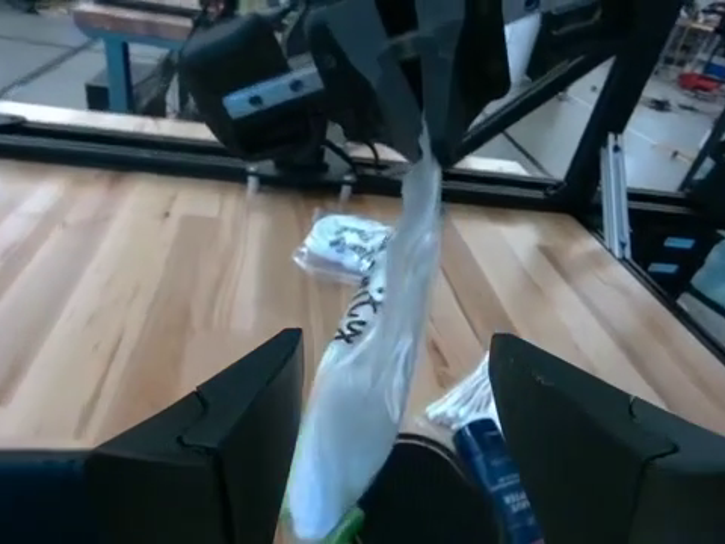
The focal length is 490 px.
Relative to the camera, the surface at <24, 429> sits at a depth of 26.4cm.
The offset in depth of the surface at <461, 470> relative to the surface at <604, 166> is -32.6cm.
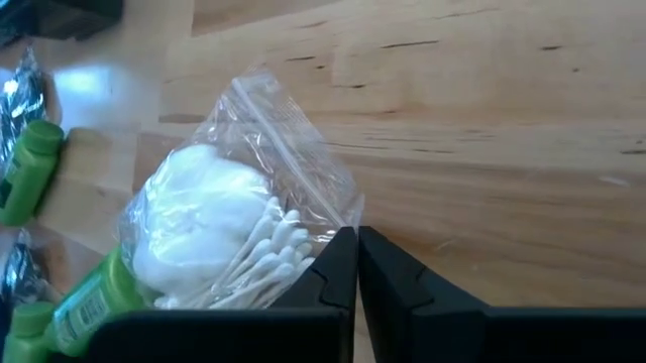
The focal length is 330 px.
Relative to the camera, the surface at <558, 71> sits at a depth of 8.8cm.
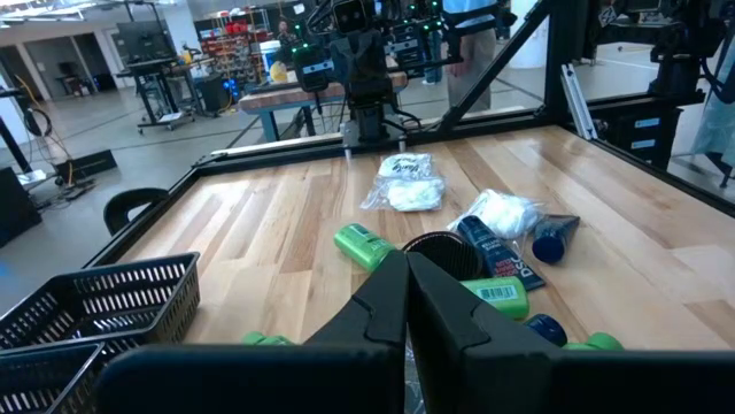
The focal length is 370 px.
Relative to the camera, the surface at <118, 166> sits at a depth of 380.6cm.
